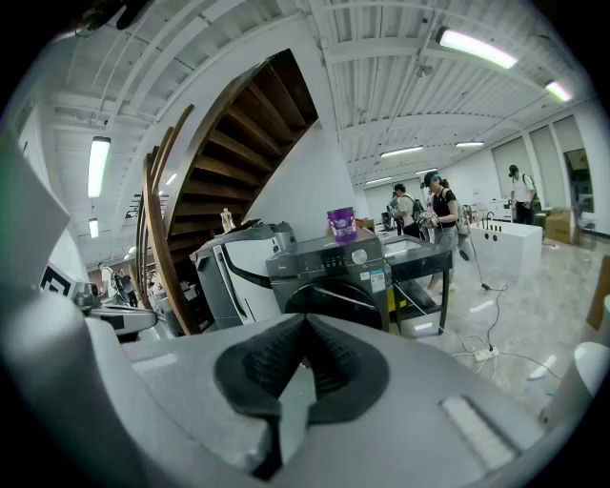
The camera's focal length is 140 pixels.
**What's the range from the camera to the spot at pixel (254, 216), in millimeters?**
I'd say 2229 mm.

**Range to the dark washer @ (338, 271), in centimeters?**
That's 63.1 cm.

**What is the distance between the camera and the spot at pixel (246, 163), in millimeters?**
1580 mm.

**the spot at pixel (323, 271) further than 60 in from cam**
no

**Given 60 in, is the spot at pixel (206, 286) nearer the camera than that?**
yes

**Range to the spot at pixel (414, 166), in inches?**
Around 157.1 in.

